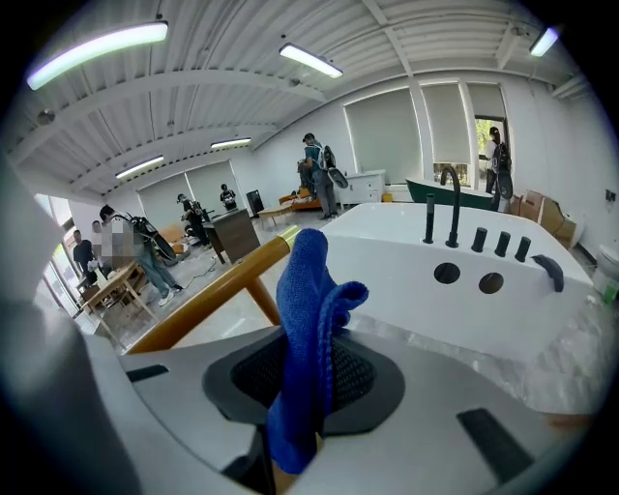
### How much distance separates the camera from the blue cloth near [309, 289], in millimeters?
97 mm

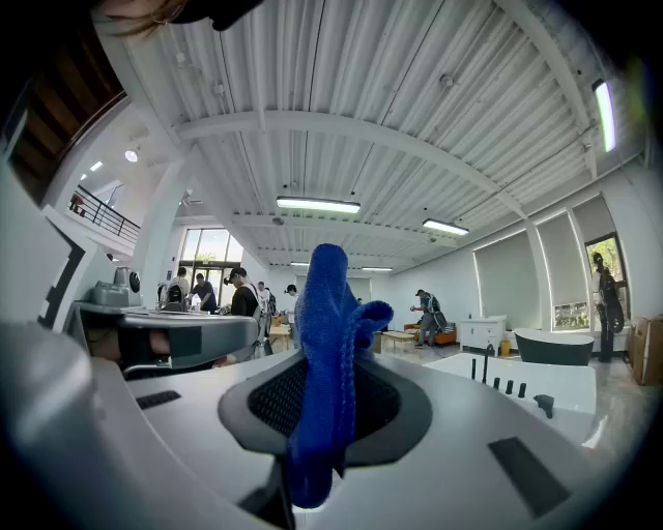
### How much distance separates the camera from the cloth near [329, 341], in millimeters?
86 mm

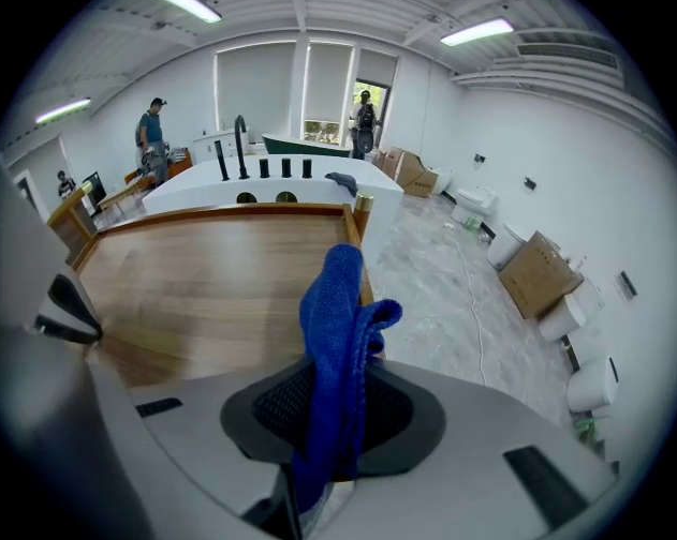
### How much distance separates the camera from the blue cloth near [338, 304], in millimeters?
99 mm

